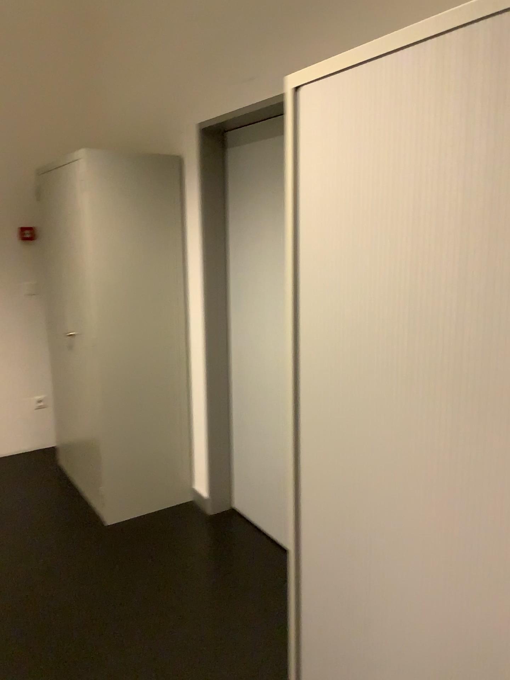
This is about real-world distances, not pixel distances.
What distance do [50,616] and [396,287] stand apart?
6.33 ft

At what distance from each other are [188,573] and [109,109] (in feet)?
9.56

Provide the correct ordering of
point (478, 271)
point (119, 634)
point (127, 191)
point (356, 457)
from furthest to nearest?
1. point (127, 191)
2. point (119, 634)
3. point (356, 457)
4. point (478, 271)

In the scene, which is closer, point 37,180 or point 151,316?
point 151,316

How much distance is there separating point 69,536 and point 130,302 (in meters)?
1.20

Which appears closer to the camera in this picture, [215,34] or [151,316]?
[215,34]

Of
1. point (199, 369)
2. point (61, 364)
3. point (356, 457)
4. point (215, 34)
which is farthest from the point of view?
point (61, 364)

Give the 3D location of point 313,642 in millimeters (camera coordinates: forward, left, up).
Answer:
(1644, -173, -901)

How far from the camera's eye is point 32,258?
151 inches

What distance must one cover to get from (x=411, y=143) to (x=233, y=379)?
1960 mm

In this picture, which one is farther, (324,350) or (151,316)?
(151,316)

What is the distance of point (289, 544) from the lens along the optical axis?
1.71m

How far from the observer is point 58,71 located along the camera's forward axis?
3.76 meters

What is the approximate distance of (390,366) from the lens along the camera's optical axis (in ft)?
4.13

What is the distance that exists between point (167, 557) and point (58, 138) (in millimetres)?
2803

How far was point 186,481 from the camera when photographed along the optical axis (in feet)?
10.5

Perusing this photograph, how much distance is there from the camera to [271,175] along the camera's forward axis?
2490 millimetres

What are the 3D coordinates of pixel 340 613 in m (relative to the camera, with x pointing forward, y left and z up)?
(1.51, -0.23, -0.75)

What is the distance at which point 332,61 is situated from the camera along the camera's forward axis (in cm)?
129

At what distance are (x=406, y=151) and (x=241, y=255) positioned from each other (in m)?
1.66

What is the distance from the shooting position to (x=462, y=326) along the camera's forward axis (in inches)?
42.6

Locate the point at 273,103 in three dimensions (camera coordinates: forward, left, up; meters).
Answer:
(2.22, -0.08, 0.90)

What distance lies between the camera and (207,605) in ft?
7.54
